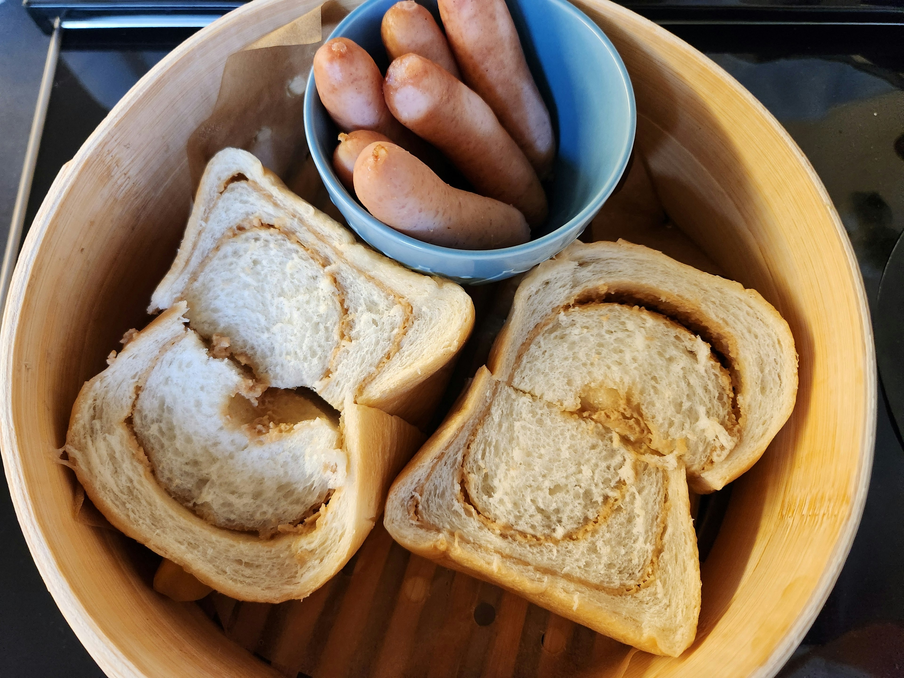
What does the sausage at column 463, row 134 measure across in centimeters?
2.0 centimetres

